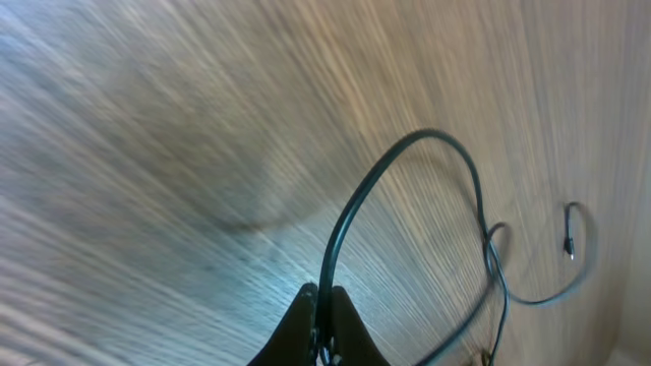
Input: Give the depth of the spot at pixel column 439, row 103 relative to the camera.
Options: 33.6 cm | 17.6 cm
Output: 17.6 cm
Input: Estimate how far the spot at pixel column 336, row 205 lies from the spot at pixel column 285, row 268 in the physical scene.
Options: 2.6 cm | 3.7 cm | 5.2 cm
Output: 3.7 cm
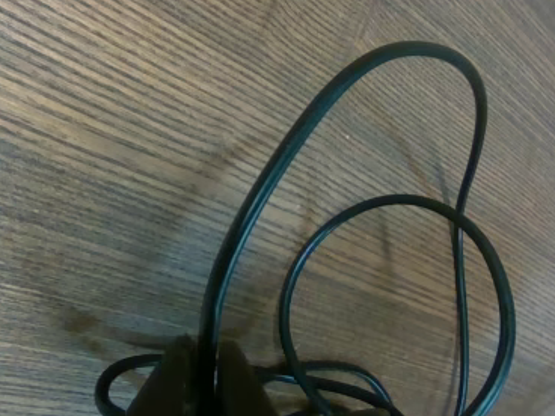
Input: Give the depth of the spot at pixel column 465, row 88 relative to the camera.
Options: 38.9 cm | 67.6 cm | 12.9 cm | 22.4 cm
Output: 22.4 cm
Input: Estimate how far the spot at pixel column 226, row 192 lies from the spot at pixel column 334, row 211 in the physical scene.
Options: 4.8 cm | 7.9 cm | 13.1 cm
Output: 4.8 cm
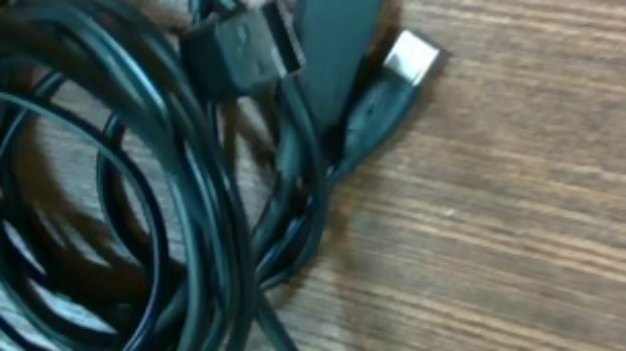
Input: Give the depth of the spot at pixel column 313, row 118 relative to the camera.
Options: 12.8 cm | 1.3 cm | 2.8 cm | 6.0 cm
Output: 12.8 cm
Input: Estimate how far the spot at pixel column 588, row 5 lies from the spot at pixel column 380, row 91 in the physical scene.
Options: 3.8 cm | 0.5 cm | 1.9 cm | 1.0 cm
Output: 3.8 cm
